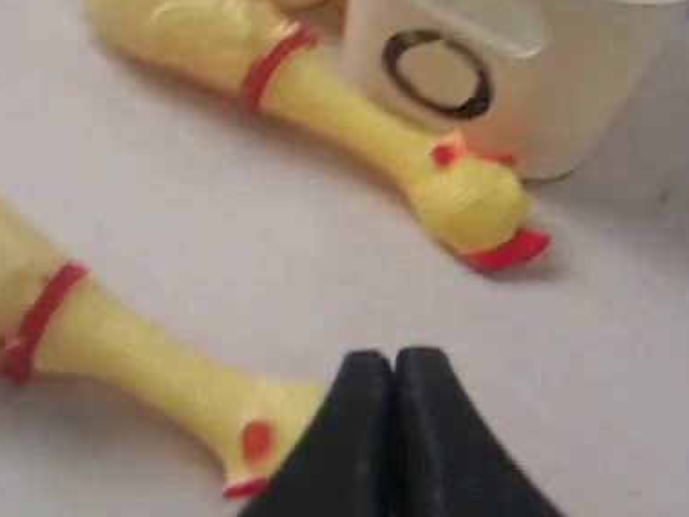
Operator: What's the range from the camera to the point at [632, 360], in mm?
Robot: 434 millimetres.
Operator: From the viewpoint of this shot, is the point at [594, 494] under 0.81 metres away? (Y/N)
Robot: Y.
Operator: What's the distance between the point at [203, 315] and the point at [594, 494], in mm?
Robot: 188 millimetres.
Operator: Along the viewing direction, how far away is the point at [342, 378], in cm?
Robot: 10.7 centimetres.
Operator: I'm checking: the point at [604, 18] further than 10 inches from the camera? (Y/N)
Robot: Y.
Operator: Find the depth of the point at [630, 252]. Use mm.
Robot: 475 millimetres.
